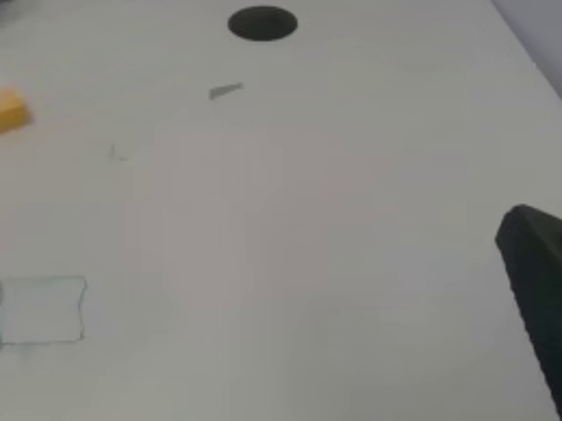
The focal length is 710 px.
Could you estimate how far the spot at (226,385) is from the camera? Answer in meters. about 0.350 meters
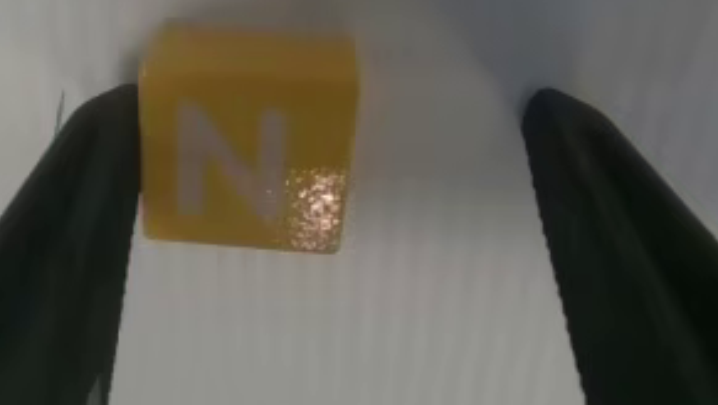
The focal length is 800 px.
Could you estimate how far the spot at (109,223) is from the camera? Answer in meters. about 0.107 meters
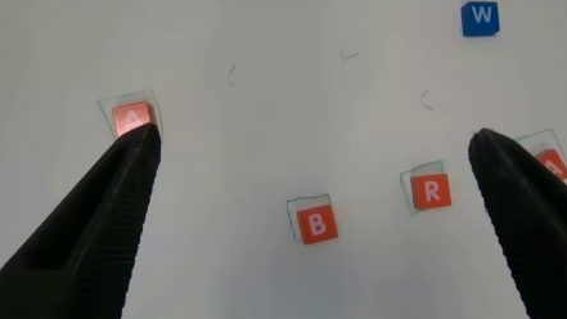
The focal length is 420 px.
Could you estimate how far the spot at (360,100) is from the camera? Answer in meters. about 0.389 meters
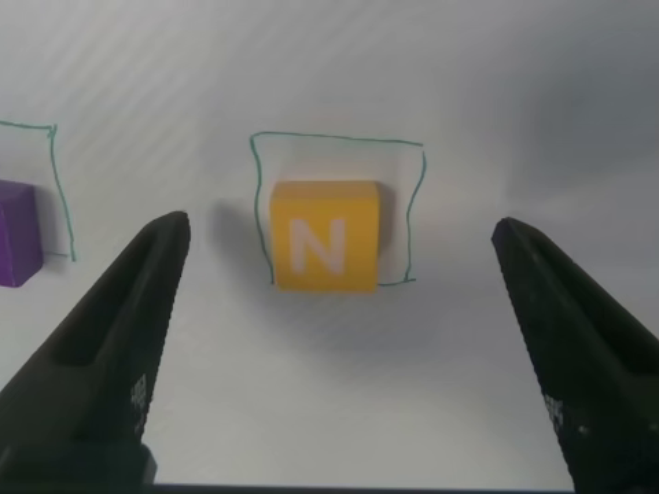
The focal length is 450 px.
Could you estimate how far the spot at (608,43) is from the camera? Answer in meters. about 0.119 meters
